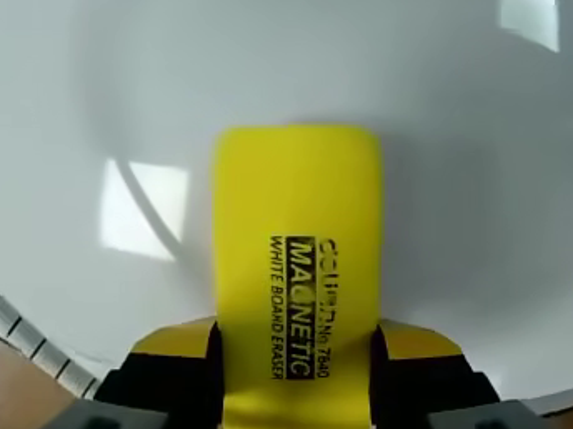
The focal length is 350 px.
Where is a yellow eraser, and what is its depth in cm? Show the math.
Position in the image: (297, 188)
Endpoints: (215, 288), (377, 288)
Size in the image = 377 - 215 = 162 px
Physical size ≈ 4.4 cm
Distance from the camera = focal length * physical size / size in the image = 350 * 4.4 / 162 = 9.5 cm
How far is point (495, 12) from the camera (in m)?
0.142
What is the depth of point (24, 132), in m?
0.142
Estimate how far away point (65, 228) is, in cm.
14.3
